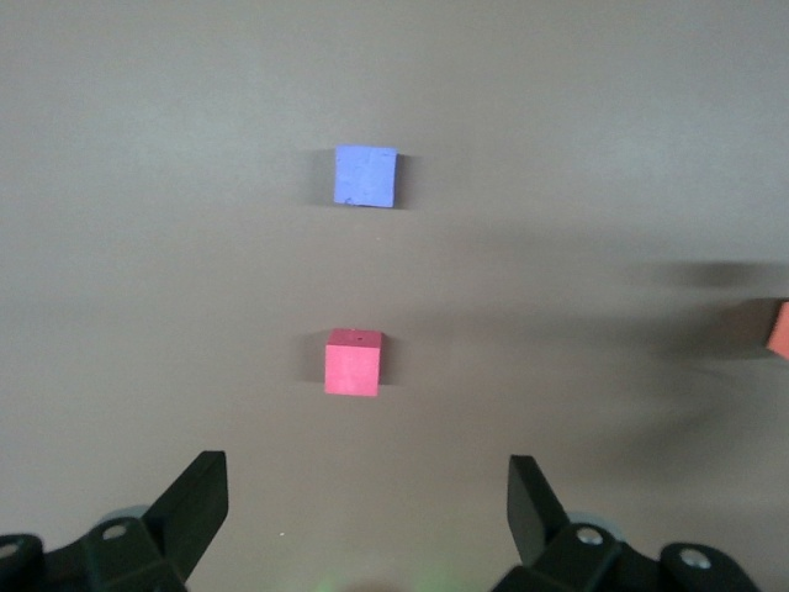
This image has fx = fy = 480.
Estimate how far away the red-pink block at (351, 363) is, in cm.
56.9
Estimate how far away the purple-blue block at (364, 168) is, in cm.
48.0
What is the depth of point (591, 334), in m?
0.592
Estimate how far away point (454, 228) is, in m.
0.560
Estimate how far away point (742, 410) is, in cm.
61.8
